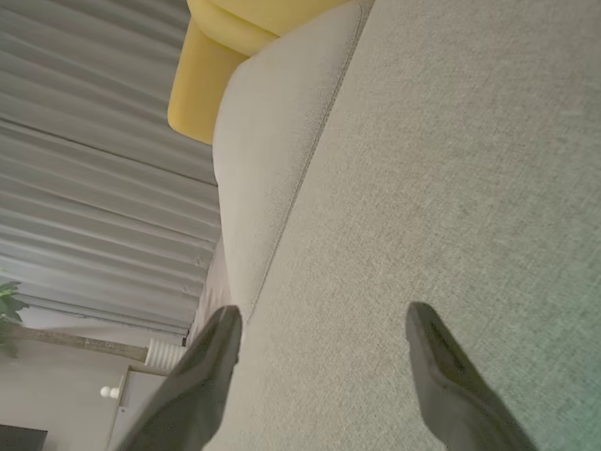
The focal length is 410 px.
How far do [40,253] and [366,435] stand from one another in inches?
166.00

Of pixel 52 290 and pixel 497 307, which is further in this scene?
pixel 52 290

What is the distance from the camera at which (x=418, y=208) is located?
0.20m

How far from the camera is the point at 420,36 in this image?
261mm

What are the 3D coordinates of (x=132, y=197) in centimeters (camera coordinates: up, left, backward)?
(22.9, 146.1, -371.6)

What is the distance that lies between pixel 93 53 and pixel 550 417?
386.5 cm

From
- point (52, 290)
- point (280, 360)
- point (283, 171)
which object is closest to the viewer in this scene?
point (280, 360)

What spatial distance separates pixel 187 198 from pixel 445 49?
374.6 centimetres

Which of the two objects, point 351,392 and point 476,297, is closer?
point 476,297

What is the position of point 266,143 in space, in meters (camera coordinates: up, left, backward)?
(0.137, 0.058, -0.734)

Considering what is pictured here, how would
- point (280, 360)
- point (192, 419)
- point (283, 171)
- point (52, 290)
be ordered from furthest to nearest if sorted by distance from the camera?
point (52, 290), point (283, 171), point (280, 360), point (192, 419)

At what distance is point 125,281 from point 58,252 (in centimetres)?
61.1

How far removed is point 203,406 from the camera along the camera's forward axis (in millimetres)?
77

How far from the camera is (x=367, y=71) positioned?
13.23 inches

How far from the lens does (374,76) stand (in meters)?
0.31

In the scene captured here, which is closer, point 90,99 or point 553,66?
point 553,66

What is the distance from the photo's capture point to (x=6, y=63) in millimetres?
3252

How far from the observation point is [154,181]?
3.71 meters

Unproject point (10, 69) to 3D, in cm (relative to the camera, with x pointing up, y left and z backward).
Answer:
(114.8, 214.6, -326.3)

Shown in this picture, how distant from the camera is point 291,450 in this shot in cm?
23.5

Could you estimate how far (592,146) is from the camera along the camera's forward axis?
0.13 metres

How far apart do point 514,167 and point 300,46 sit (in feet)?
2.22

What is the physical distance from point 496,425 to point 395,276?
0.444 ft
